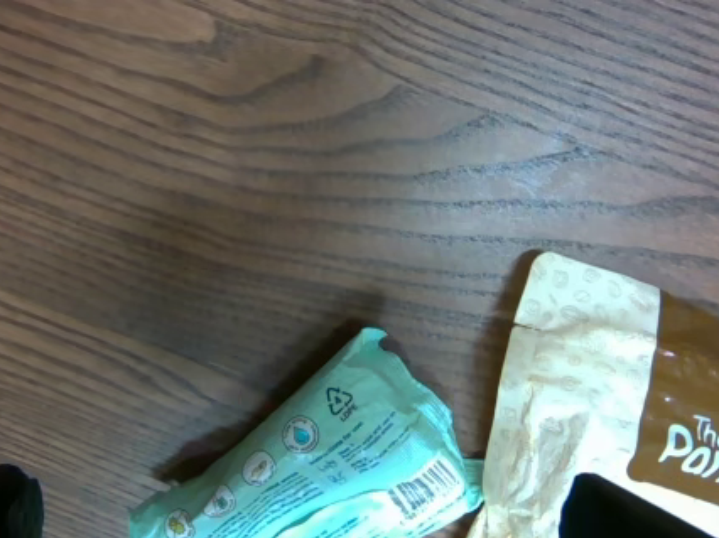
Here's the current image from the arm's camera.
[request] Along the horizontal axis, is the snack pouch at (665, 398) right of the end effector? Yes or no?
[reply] Yes
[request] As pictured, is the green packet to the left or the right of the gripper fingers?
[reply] right
